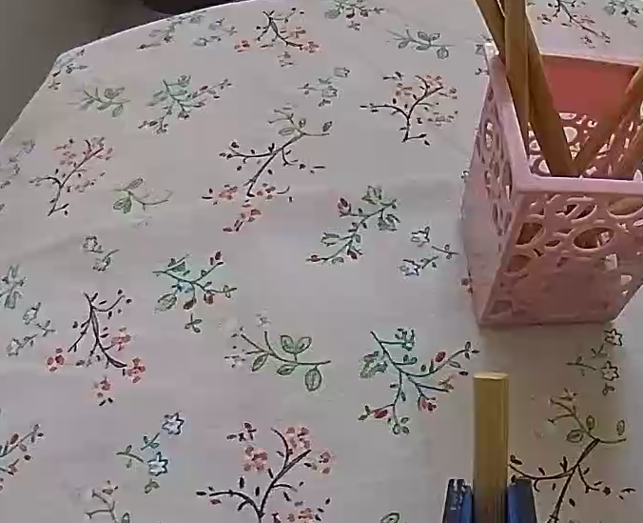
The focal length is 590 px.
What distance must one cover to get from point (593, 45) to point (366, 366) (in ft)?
0.902

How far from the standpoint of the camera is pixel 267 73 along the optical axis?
344 millimetres

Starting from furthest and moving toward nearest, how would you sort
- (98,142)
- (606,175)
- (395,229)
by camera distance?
(98,142) > (395,229) > (606,175)

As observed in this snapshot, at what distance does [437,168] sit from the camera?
0.302 m

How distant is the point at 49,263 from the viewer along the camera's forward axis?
0.289m

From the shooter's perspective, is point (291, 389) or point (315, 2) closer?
point (291, 389)

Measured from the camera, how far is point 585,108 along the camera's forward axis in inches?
8.65

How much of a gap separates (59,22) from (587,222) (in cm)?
76.1

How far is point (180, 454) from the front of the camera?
0.751 ft

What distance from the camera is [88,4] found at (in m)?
0.782

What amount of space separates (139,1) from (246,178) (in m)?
0.757

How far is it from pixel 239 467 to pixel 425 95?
0.223 metres

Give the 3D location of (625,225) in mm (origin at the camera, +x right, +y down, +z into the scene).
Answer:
(105, -15, 187)

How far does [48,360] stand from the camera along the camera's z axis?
25.7cm

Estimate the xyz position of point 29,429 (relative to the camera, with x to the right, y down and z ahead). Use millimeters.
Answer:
(-139, 67, 239)

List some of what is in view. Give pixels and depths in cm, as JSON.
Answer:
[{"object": "desk", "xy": [163, 306], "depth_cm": 26.8}, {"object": "pink basket", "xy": [568, 249], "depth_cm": 20.0}]

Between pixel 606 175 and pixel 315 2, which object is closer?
pixel 606 175

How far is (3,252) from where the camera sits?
0.974ft
